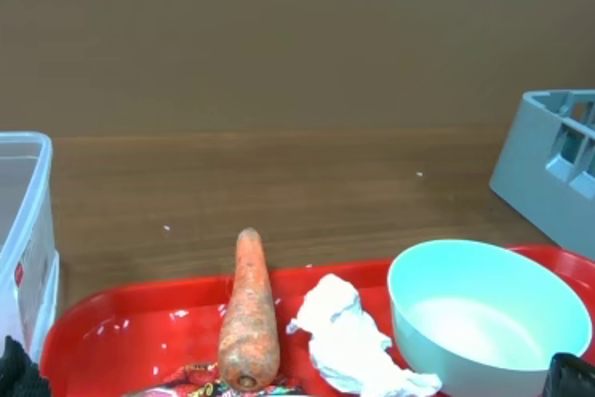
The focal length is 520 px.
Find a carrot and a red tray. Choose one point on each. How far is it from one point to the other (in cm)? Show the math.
Carrot: at (250, 344), depth ≈ 28.5 cm
Red tray: at (143, 330), depth ≈ 33.1 cm
Difference across the image ≈ 7.3 cm
Depth difference = 33.1 - 28.5 = 4.6 cm
Straight-line distance = √(difference across the image² + depth difference²) = √(7.3² + 4.6²) = 8.6 cm
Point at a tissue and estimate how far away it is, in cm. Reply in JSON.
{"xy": [349, 346], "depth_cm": 29.7}
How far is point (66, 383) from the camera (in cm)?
29.0
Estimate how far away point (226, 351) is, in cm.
28.6
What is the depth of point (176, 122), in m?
0.60
